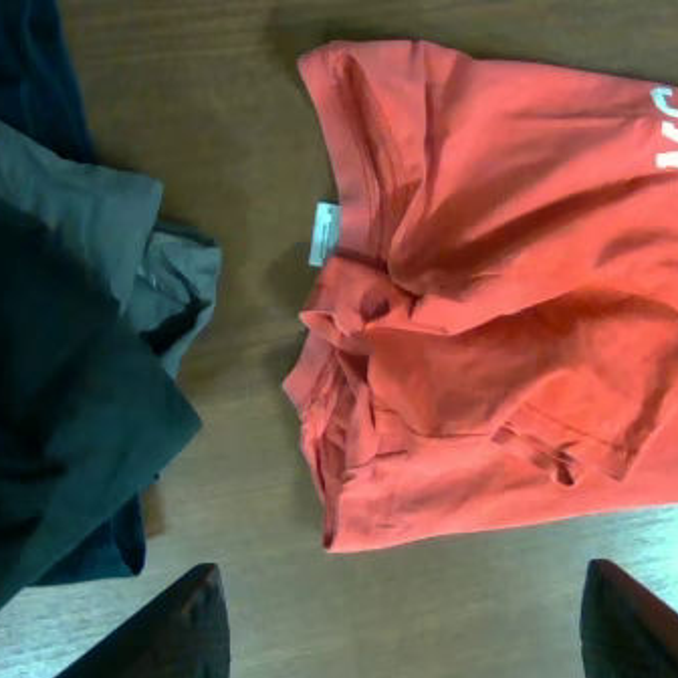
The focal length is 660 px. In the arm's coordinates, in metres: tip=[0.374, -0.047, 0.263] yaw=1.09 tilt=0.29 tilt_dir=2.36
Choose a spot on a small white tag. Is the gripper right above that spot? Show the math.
Small white tag: pixel (323, 241)
Spot straight below the gripper: (365, 341)
Gap right in the picture: about -0.021 m
Gap up in the picture: about 0.052 m
Picture right, in the arm's axes = (cos(yaw), sin(yaw)) = (cos(1.09), sin(1.09)) = (0.462, 0.887)
Picture up, in the arm's axes = (-sin(yaw), cos(yaw)) = (-0.887, 0.462)
Move = gap right * picture right + gap up * picture up = -0.021 * (0.462, 0.887) + 0.052 * (-0.887, 0.462) = (-0.056, 0.005) m
New position = tip + move = (0.374, -0.047) + (-0.056, 0.005) = (0.318, -0.042) m
Length of the move = sqrt((-0.056)^2 + 0.005^2) = 0.056 m
Lined up (within 0.02 m)? 0.056 >= 0.02, so no
